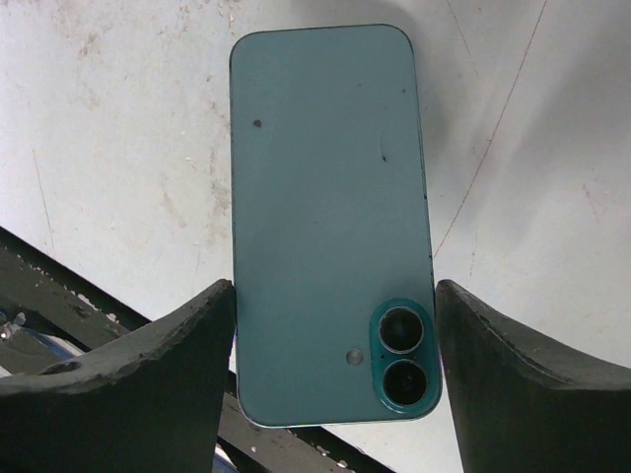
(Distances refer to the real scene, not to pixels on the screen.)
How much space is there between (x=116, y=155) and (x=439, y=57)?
7.42 inches

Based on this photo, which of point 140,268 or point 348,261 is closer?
point 348,261

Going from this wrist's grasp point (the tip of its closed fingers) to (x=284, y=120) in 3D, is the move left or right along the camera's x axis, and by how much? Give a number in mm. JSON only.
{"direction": "left", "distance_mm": 19}

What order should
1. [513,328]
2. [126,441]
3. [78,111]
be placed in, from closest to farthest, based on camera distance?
[126,441]
[513,328]
[78,111]

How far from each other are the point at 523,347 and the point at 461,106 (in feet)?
0.36

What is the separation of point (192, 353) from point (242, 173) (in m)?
0.07

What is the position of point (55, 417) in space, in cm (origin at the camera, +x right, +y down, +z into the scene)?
(-3.4, 2.3, 5.6)

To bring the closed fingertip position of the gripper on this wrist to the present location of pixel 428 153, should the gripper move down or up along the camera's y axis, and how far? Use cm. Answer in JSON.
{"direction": "up", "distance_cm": 5.3}

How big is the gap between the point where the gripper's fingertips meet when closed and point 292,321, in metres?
0.02

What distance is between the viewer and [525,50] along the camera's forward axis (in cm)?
15.0

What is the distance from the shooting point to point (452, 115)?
0.547ft

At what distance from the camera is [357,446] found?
0.772ft

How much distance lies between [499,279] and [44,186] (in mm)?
286

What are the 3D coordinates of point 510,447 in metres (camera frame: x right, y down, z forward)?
(0.039, 0.042, 0.082)

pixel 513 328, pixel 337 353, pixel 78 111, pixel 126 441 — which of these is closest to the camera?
pixel 126 441

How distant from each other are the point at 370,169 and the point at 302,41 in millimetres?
57

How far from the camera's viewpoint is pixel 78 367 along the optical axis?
79mm

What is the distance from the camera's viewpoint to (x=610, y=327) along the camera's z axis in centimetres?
16.2

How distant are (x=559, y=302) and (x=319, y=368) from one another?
0.10 m

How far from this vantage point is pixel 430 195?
17.9 centimetres

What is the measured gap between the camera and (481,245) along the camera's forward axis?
17.6 centimetres

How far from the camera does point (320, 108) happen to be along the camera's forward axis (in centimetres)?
15.7

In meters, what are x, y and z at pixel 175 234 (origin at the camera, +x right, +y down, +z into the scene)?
(-0.081, -0.001, 0.250)

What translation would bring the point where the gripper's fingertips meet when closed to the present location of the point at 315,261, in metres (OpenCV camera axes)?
(-0.007, -0.009, 0.004)

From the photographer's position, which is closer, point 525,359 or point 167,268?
point 525,359

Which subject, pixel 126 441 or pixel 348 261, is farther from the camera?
pixel 348 261

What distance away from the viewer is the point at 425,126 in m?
0.17
